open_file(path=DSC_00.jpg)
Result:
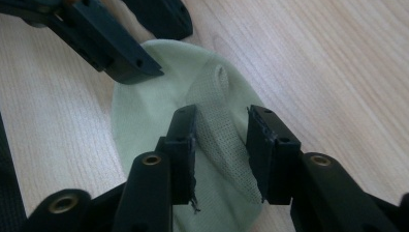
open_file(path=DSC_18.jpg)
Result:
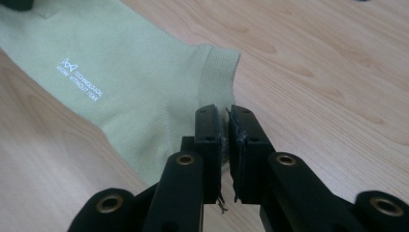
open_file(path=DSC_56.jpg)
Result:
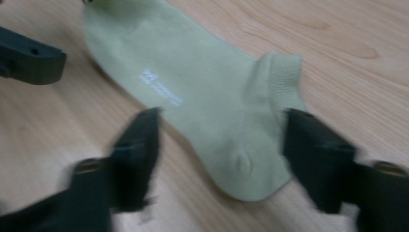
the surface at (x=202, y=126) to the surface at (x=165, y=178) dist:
1.7 in
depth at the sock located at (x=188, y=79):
6.4 in
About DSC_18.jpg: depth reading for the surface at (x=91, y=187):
7.8 in
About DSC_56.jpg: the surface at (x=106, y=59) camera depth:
6.8 in
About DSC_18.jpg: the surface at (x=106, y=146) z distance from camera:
8.4 in
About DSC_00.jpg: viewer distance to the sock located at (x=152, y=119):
4.0 in
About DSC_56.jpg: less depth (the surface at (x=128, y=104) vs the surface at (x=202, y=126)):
the surface at (x=202, y=126)
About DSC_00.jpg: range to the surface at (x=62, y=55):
5.0 in
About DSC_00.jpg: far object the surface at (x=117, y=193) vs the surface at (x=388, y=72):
the surface at (x=388, y=72)
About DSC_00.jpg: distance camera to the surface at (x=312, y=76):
5.1 in
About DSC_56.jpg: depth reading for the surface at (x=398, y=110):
6.0 in
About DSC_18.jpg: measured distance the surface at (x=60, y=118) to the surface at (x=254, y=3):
10.5 in
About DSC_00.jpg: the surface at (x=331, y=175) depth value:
2.4 in
